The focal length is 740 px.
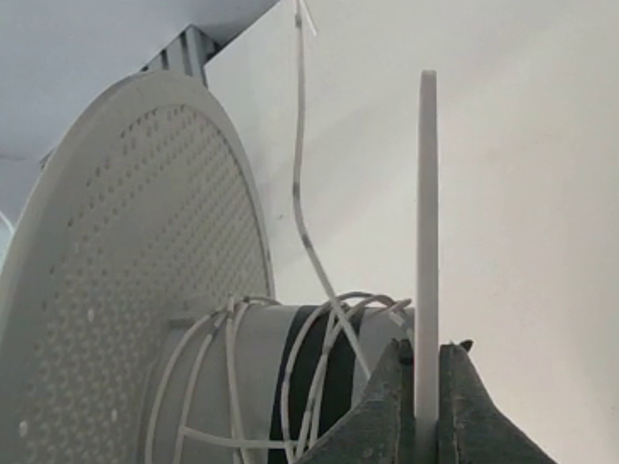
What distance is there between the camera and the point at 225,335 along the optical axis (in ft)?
0.614

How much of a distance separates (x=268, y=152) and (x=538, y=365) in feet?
1.073

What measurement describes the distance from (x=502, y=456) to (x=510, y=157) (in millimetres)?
415

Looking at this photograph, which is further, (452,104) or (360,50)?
(360,50)

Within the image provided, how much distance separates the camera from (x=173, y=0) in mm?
780

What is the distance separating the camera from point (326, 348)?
0.172m

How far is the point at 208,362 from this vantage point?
18.2 cm

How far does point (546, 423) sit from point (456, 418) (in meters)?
0.323

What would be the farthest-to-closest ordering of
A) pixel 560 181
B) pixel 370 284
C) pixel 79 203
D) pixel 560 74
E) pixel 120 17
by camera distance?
pixel 120 17
pixel 370 284
pixel 560 74
pixel 560 181
pixel 79 203

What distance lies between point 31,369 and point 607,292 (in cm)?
34.4

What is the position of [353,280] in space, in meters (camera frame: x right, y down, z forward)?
(0.033, 0.035, 0.529)

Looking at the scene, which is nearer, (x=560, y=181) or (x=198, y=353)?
(x=198, y=353)

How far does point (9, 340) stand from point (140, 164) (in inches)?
2.21

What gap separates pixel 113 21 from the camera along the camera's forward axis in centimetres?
78.7

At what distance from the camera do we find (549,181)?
450 mm

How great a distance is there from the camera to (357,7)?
647 mm

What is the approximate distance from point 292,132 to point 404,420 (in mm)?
553

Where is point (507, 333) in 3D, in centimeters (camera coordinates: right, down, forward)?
(11.9, 6.1, 42.9)

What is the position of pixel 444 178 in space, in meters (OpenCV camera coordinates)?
(0.095, -0.037, 0.509)

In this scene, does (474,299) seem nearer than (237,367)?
No

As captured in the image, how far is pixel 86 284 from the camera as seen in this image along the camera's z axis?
0.471 ft

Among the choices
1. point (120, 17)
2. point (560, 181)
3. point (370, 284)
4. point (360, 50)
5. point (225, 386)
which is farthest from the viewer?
point (120, 17)

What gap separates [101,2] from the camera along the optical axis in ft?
2.523
